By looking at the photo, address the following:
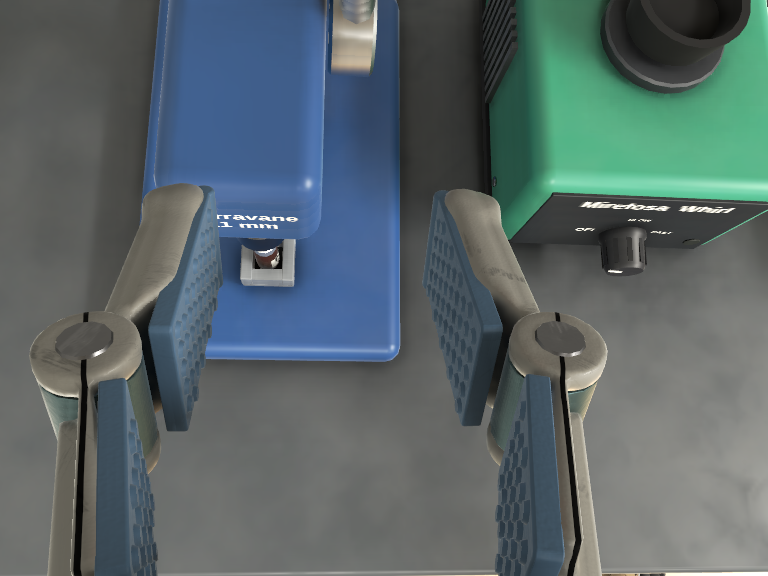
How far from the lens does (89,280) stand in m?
0.372

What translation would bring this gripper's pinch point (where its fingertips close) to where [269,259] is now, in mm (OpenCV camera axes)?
(-45, -11, 198)

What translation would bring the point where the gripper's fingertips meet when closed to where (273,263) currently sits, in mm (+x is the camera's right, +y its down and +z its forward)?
(-44, -10, 206)

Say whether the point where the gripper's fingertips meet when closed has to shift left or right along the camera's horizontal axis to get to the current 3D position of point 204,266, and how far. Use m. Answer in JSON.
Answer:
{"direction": "left", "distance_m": 0.023}

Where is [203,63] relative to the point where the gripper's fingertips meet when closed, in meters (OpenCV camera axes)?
(-0.045, -0.067, 0.077)

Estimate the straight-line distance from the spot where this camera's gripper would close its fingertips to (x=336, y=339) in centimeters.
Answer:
21.8

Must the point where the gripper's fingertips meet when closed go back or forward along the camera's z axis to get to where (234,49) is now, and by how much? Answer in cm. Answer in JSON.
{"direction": "forward", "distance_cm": 7.9}

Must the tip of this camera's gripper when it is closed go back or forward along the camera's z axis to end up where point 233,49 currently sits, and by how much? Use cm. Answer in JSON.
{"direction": "forward", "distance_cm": 7.9}

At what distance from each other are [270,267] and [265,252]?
2.6 cm

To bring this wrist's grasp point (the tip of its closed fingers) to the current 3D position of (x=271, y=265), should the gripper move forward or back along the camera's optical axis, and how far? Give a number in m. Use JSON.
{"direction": "forward", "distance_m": 0.209}

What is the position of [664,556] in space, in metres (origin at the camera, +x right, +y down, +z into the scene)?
(0.152, 0.145, 0.368)

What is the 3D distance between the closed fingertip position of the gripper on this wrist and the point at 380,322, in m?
0.221

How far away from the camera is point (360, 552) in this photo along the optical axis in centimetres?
35.3

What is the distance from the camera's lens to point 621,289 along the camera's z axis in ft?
1.319

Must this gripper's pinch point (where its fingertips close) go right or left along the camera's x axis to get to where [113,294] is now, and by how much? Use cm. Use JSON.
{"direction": "left", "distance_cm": 3.2}

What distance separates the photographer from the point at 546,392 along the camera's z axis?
97 millimetres

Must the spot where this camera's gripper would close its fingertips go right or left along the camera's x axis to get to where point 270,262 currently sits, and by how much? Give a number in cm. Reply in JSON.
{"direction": "left", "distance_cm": 4.5}

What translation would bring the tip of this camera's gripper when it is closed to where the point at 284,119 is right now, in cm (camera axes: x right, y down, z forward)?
(-1.9, -4.9, 7.5)

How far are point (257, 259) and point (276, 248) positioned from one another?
0.038ft
